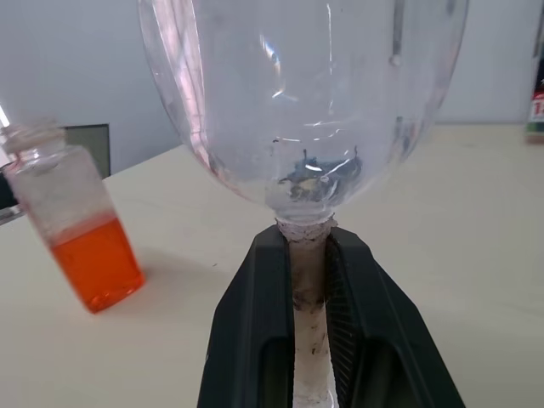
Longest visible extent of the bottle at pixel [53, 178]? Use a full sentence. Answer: Measured end to end, the bottle at pixel [53, 178] is approximately 16 centimeters.
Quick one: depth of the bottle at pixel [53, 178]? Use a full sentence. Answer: From where the picture was taken, the bottle at pixel [53, 178] is about 26 centimeters away.
